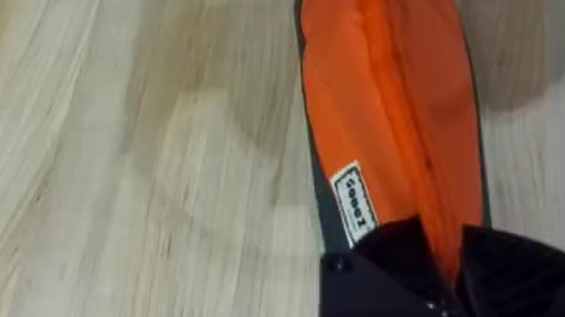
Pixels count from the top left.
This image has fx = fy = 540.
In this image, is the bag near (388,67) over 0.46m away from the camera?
No.
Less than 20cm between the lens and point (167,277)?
No.
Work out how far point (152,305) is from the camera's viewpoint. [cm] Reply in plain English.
Point (152,305) is at a depth of 28.1cm.
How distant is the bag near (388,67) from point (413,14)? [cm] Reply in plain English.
distance from point (413,14) to the bag near (388,67) is roughly 3.5cm
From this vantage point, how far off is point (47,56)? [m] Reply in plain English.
Measured from the camera, point (47,56) is 0.361m away.
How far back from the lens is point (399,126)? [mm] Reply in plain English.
The camera is separated from point (399,126) by 200mm.
